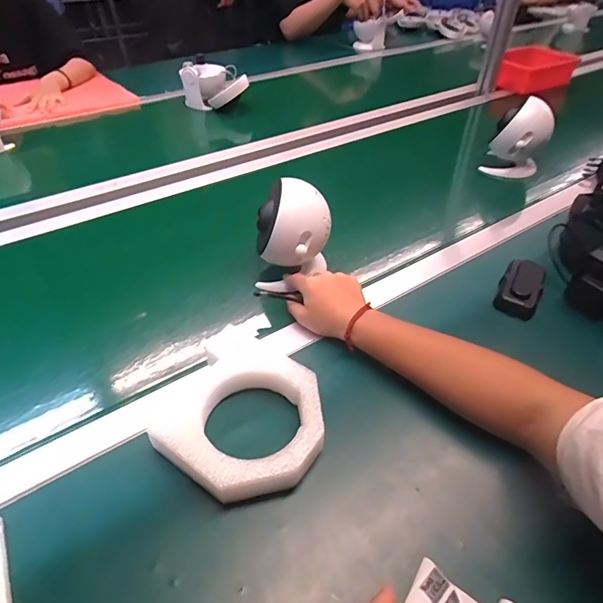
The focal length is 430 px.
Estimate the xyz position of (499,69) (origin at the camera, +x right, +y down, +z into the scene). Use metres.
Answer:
(0.544, -0.637, 1.165)

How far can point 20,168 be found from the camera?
0.959 metres

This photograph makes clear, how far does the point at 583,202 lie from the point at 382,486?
621mm

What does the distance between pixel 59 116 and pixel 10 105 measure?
131 mm

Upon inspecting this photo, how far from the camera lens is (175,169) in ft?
2.872

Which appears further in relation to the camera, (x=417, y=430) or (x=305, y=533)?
(x=417, y=430)

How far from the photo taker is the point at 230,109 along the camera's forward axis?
1.109 metres

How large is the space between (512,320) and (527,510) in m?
0.252

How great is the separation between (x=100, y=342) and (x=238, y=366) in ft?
1.615

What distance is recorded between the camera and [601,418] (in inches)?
12.80

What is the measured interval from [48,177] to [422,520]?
54.34 inches

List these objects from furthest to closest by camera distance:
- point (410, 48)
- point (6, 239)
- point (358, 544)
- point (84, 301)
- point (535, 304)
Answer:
point (410, 48)
point (84, 301)
point (6, 239)
point (535, 304)
point (358, 544)

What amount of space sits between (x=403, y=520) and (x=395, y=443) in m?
0.071

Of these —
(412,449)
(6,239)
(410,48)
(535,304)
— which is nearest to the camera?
(412,449)

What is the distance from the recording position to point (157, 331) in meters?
0.836

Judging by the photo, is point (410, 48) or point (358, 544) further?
point (410, 48)

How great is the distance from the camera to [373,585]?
1.133ft

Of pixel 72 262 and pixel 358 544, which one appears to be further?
pixel 72 262

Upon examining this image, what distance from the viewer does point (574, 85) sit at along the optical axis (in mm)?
1373

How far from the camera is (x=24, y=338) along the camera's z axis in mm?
790

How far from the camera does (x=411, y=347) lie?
1.543ft

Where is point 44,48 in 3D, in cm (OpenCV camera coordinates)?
(-74.8, -73.5, 123.6)

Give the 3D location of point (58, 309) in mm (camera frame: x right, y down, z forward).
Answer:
(-444, 15, 777)
